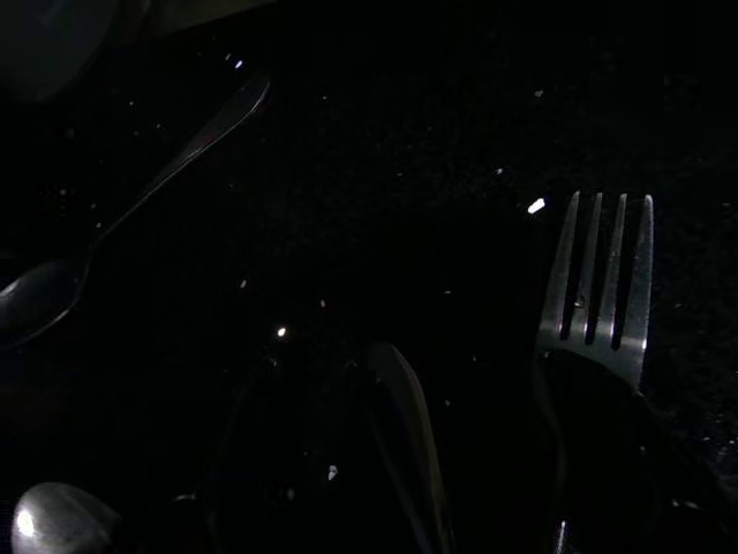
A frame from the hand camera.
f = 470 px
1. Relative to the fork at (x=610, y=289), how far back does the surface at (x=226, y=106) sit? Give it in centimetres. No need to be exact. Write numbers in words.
ten centimetres
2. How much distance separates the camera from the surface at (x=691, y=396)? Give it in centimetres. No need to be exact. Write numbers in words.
eleven centimetres
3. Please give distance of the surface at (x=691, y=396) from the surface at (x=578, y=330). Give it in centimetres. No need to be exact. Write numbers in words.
three centimetres
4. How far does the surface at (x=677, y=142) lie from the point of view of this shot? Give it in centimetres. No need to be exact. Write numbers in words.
thirteen centimetres
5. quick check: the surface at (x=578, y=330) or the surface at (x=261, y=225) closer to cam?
the surface at (x=578, y=330)
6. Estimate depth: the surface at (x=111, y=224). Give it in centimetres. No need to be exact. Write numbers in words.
twenty-three centimetres
